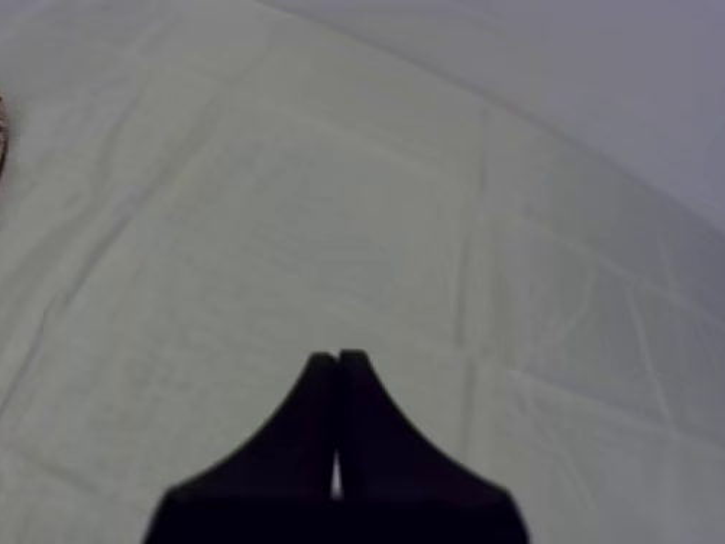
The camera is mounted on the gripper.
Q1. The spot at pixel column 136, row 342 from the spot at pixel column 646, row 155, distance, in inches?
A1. About 22.6 inches

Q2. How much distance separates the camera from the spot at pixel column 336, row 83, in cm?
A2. About 52.5 centimetres

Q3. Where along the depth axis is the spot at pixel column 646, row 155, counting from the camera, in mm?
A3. About 591 millimetres

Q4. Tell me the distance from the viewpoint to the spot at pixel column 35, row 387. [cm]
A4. About 25.4 centimetres

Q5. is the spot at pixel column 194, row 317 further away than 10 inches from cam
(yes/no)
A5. Yes

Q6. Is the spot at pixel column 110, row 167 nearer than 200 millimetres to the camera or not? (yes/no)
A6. No

